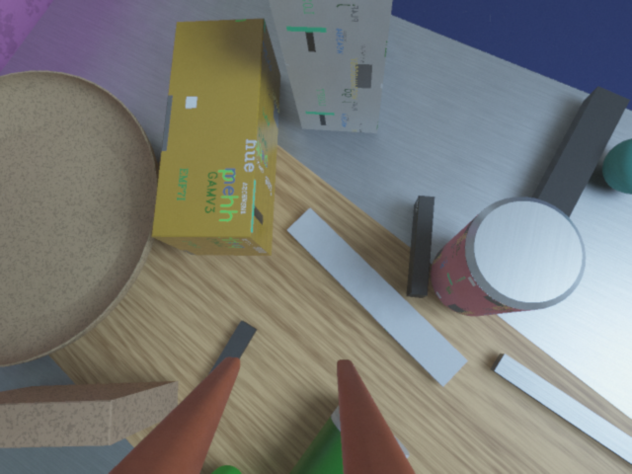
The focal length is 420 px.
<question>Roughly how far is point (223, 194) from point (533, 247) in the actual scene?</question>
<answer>21 cm</answer>
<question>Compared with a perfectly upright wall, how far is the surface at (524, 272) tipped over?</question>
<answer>90 degrees</answer>
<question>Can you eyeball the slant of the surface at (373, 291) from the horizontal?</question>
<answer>0 degrees</answer>
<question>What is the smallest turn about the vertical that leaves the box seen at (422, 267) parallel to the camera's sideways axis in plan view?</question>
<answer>83 degrees</answer>
